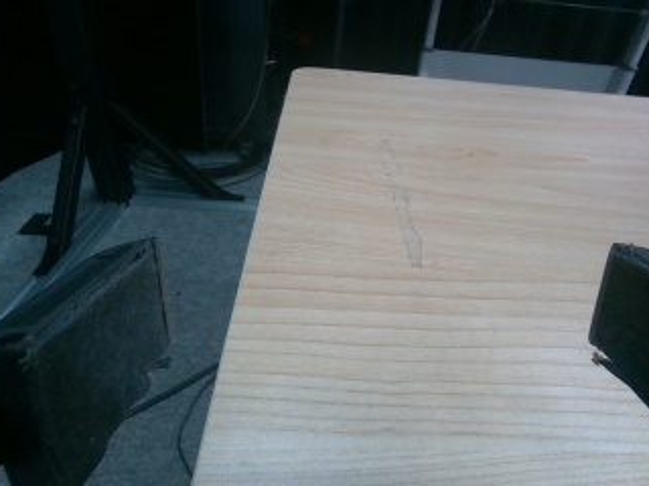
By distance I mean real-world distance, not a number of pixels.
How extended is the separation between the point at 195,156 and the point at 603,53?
4.594ft

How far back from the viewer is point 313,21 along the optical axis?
1.433 meters

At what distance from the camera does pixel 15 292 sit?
1.028m

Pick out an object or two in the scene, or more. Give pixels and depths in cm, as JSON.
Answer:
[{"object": "floor", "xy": [114, 225], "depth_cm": 124.7}]

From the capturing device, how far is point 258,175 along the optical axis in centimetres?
150.7

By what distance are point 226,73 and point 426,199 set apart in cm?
130.8

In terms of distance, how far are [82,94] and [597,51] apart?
4.955 ft

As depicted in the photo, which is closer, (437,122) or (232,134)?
(437,122)

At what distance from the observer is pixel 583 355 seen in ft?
0.568

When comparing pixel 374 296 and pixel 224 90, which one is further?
pixel 224 90

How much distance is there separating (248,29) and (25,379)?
4.788 feet

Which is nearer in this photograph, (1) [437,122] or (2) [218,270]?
(1) [437,122]

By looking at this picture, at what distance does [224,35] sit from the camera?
134.8 cm

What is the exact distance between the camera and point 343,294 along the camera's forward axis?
19.5 centimetres

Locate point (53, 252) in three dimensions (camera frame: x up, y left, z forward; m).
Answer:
(-0.021, 0.626, 1.033)

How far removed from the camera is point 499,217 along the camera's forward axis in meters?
0.255

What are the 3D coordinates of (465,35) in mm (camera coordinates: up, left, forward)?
(656, -445, 1369)

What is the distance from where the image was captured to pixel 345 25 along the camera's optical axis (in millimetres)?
1437
